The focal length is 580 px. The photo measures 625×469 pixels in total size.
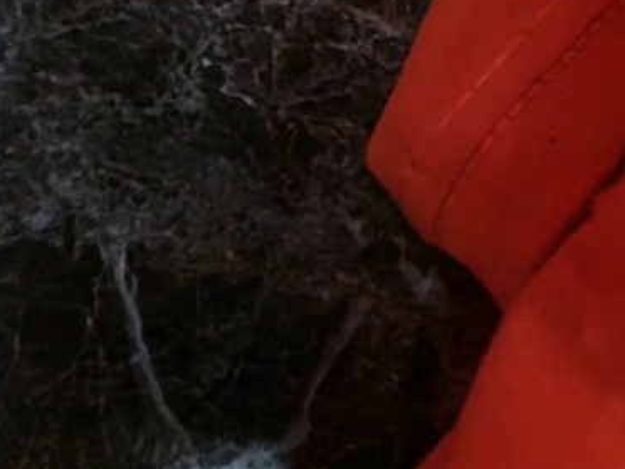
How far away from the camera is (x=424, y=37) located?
9.8cm

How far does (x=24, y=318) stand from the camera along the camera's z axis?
0.273ft

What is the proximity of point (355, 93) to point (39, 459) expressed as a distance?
0.274ft

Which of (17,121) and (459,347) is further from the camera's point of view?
(459,347)

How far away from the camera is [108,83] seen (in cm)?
8.4

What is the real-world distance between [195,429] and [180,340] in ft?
0.06

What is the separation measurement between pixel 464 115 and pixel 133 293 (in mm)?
62

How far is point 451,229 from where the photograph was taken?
99 mm

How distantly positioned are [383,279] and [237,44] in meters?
0.05

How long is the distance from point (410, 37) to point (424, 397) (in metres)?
0.07

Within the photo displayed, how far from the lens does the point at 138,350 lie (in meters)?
0.09

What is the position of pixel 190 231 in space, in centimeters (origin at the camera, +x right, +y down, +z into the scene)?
(-2.0, -0.1, 9.1)

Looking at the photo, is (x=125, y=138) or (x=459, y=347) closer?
(x=125, y=138)

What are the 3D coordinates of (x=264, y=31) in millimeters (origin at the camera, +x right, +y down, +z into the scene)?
(-8, -33, 91)

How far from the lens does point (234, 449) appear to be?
9.9 cm

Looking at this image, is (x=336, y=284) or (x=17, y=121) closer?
(x=17, y=121)

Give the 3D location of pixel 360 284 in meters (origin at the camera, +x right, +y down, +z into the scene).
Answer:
(0.009, 0.009, 0.103)

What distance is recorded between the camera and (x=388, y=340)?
10.7cm

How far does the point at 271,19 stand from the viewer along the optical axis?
0.09 metres

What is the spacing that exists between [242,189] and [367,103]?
0.087 ft

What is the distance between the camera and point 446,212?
0.10 m
